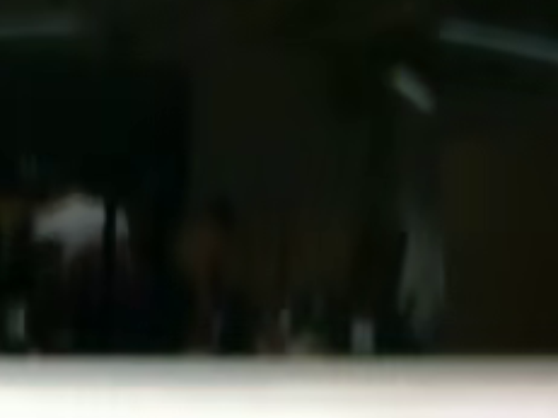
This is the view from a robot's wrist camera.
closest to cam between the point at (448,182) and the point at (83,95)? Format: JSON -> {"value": "point at (83,95)"}
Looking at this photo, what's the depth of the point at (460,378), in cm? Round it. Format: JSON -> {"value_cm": 76}
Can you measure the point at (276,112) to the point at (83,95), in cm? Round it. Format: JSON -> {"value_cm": 20}
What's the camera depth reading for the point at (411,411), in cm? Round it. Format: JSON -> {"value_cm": 74}
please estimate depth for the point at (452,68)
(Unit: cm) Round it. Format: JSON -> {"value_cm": 91}
